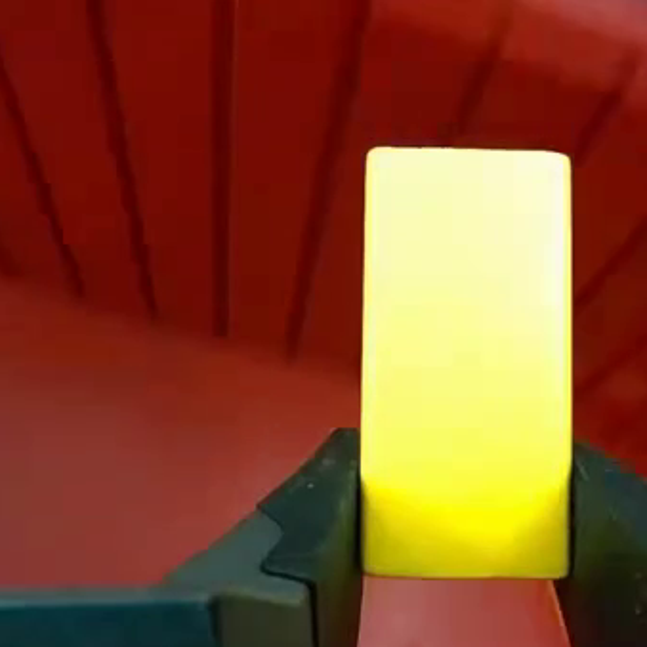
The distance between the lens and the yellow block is 9.1 centimetres.
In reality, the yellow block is 3.0 centimetres wide.
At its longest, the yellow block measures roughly 6.3 centimetres.
